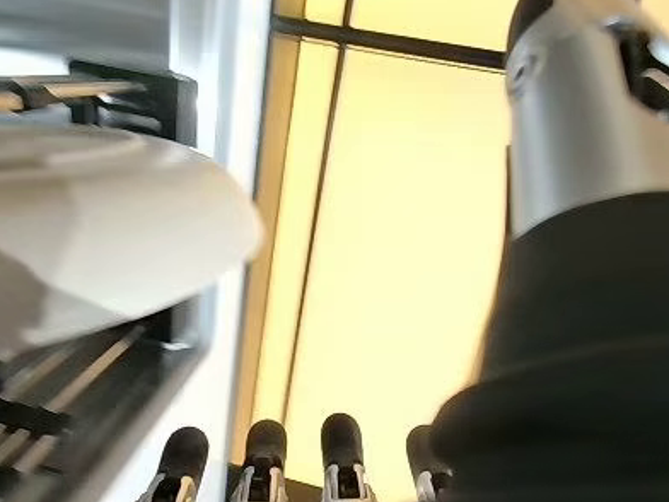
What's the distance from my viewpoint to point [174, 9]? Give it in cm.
approximately 35.0 centimeters
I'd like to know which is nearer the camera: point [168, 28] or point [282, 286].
point [168, 28]
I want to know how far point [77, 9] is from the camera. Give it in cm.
approximately 34.3 centimeters
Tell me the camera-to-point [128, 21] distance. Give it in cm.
approximately 34.7 centimeters
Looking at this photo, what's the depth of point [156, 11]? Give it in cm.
approximately 34.8 centimeters
